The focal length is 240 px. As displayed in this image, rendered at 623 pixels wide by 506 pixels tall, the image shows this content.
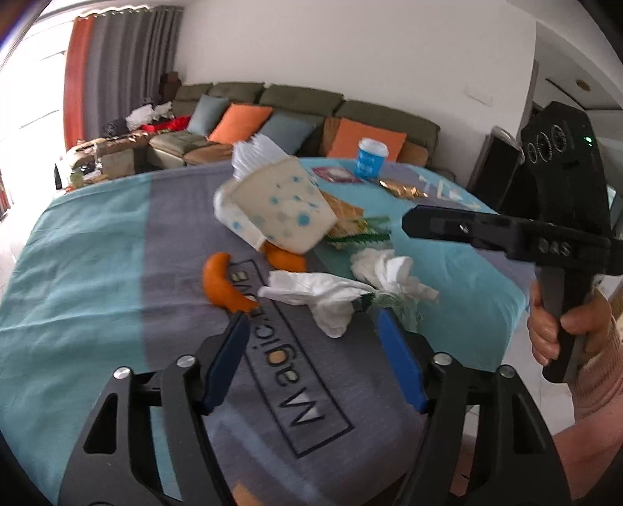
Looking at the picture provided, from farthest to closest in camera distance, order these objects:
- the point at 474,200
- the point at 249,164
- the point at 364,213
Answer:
the point at 474,200, the point at 364,213, the point at 249,164

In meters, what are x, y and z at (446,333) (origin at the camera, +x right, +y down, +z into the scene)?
(0.118, 0.074, 0.181)

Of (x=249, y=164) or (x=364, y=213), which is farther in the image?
(x=364, y=213)

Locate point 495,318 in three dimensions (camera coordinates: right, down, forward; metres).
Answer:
(0.203, 0.078, 0.204)

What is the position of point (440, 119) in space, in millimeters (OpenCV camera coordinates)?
(852, -886, 1281)

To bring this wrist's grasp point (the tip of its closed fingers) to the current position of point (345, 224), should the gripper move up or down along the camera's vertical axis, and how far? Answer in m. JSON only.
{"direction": "up", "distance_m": 0.062}

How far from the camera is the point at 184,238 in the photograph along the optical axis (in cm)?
21.4

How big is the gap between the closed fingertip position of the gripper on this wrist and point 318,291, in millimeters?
36

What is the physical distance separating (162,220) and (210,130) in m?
1.935

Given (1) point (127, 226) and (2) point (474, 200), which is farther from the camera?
(2) point (474, 200)

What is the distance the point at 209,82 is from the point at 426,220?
2995 mm

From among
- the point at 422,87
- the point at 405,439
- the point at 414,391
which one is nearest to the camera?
the point at 414,391

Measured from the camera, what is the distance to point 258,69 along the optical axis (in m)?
1.728

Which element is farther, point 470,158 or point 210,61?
point 210,61

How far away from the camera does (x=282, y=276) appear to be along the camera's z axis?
182 mm

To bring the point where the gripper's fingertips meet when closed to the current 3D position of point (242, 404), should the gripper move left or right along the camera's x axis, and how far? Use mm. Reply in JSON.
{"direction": "left", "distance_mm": 41}

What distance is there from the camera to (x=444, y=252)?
0.948 feet

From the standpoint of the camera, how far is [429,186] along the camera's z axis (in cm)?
52.2

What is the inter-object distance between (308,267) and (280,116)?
5.340ft

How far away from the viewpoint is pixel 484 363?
15.7 cm

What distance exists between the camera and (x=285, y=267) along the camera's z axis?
0.666 feet

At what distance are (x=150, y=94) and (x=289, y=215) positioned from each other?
3.649 metres

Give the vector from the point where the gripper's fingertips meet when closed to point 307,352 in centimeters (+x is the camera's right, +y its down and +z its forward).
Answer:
(-0.4, 3.3, 1.9)

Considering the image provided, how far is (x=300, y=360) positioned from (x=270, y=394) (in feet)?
0.103

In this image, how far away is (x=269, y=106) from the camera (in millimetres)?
1626

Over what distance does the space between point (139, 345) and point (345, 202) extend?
0.946ft

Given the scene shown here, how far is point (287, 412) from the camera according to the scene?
0.373 ft
